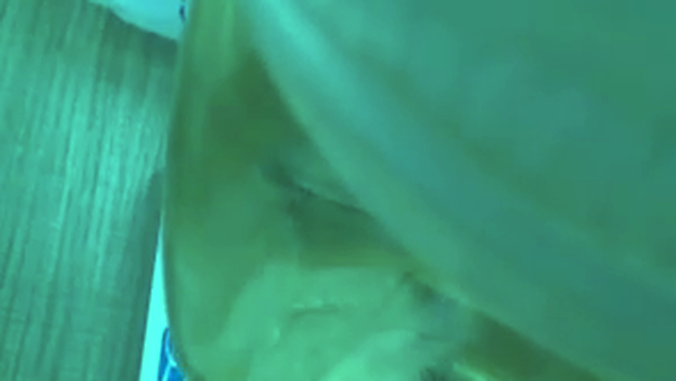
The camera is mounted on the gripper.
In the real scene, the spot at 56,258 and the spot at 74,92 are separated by 2.2 in, point to point.
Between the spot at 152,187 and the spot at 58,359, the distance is 2.5 in.
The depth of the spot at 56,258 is 9.5 in.
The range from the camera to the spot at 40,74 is 10.1 in.
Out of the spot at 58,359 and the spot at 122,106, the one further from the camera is the spot at 122,106.
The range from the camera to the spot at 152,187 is 10.4 in.
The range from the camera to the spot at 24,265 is 9.2 in.
